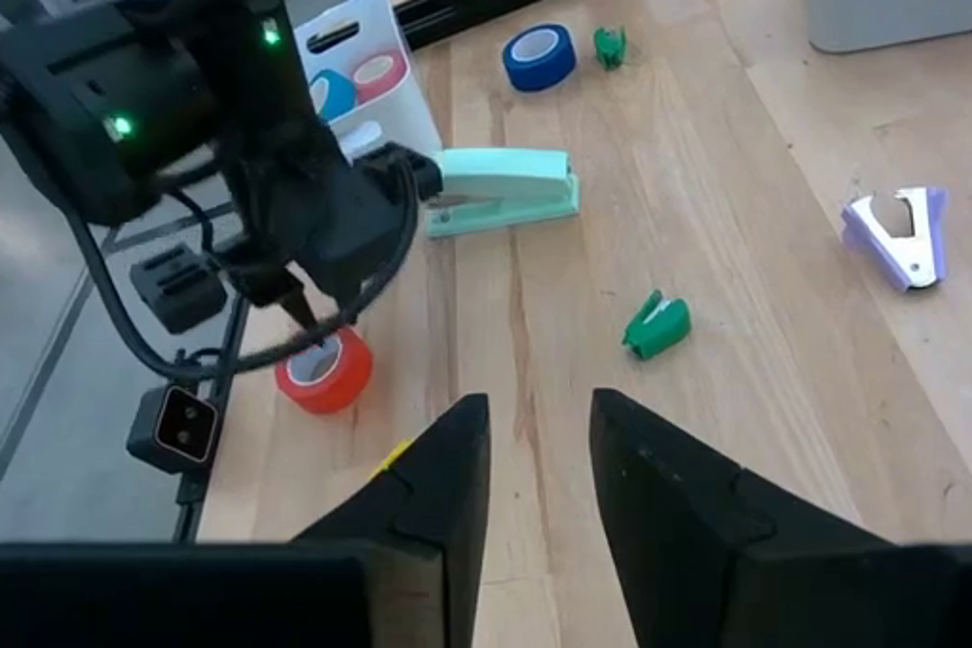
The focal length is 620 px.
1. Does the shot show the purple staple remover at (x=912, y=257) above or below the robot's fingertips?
Above
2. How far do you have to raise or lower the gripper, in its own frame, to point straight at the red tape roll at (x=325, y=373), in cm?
Down by 12.3 centimetres
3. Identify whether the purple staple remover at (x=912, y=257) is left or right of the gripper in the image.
Right
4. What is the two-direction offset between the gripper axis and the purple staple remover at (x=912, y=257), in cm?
Right by 20.9 centimetres, then down by 2.8 centimetres
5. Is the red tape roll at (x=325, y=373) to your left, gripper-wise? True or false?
True
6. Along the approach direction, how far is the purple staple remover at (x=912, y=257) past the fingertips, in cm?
20.3 centimetres
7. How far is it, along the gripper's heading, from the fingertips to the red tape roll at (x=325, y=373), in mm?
264 millimetres
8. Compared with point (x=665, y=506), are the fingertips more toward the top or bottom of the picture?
Top
